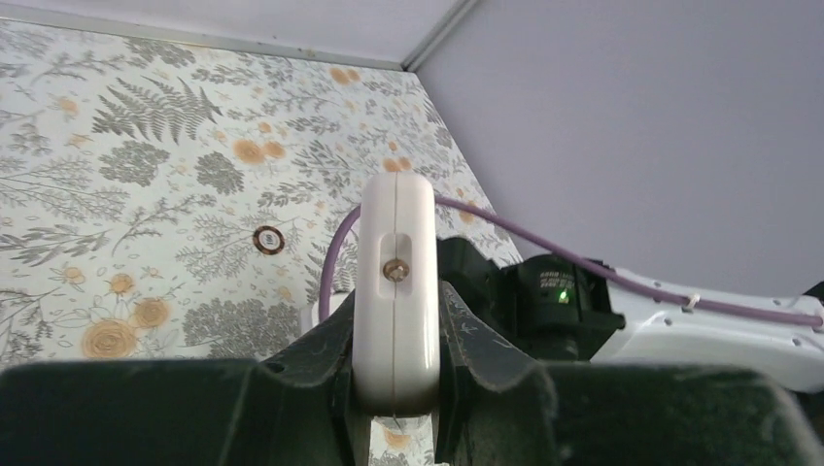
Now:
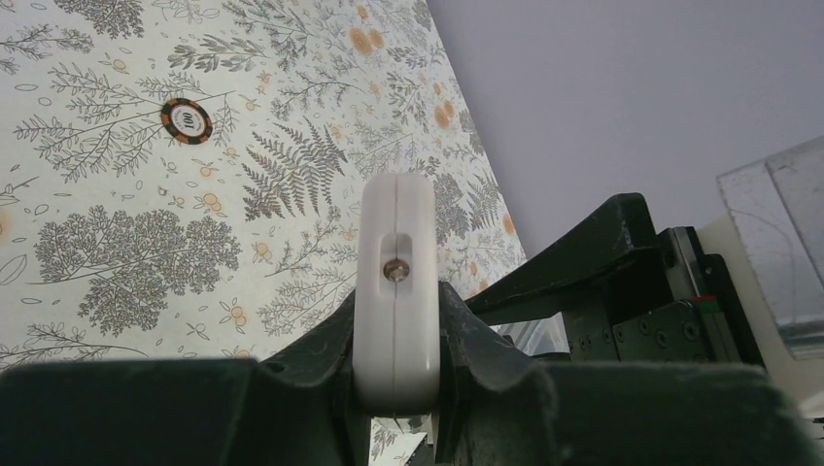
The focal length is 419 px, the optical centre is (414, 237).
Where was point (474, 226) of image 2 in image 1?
hidden
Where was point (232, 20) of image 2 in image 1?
[298, 170]
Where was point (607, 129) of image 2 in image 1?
[611, 206]
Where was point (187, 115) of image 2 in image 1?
[268, 236]
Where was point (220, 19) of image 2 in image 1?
[289, 171]
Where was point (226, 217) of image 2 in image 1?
[294, 302]
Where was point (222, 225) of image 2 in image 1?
[291, 308]
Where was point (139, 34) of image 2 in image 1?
[241, 190]
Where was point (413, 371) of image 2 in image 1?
moved
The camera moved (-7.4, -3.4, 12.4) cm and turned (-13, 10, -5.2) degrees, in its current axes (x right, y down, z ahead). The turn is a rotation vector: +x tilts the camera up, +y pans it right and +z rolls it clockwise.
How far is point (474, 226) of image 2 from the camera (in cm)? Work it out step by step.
In image 1: hidden, so can't triangulate
Depth by eye ≈ 68.2 cm
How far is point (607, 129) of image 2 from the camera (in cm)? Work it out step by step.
In image 1: (611, 206)
Lens distortion: small
With the camera's turn undone = (611, 206) rotated by (13, -10, 5.2) degrees = (539, 127)
Parallax in x = 539 - 607 = -68 px
Pixels from centre = 539 - 414 = 125 px
Depth = (focal length × move right - pixels from centre × move ahead) / parallax = (419 × (-7.4) - 125 × 12.4) / (-68) = (-3100.6 - 1550) / (-68) = -4650.6 / (-68) = 68.4 cm
